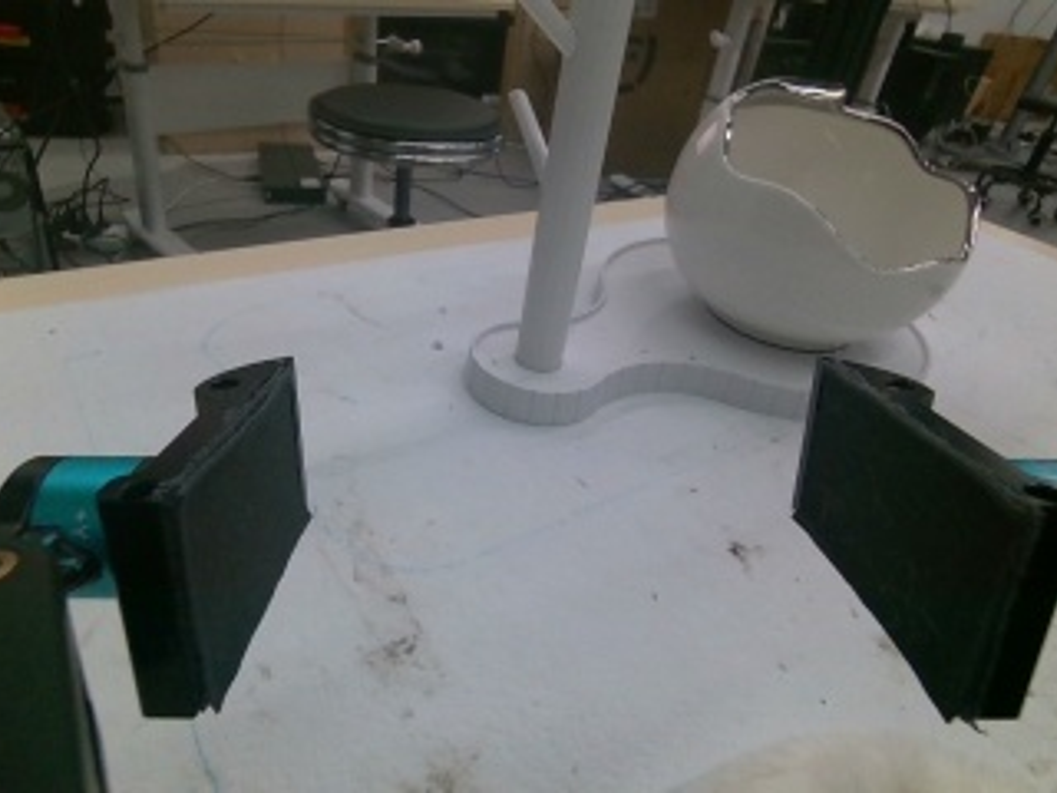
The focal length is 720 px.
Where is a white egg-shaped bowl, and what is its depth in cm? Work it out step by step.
Position in the image: (817, 223)
Edge pixels: (690, 143), (932, 304)
Span in the image = √((932 - 690)² + (304 - 143)²) = 291 px
Actual span ≈ 12.5 cm
Distance from the camera = focal length · actual span / span in the image = 720 · 12.5 / 291 = 30.9 cm
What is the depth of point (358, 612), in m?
0.204
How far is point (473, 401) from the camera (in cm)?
29.8
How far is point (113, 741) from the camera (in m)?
0.166
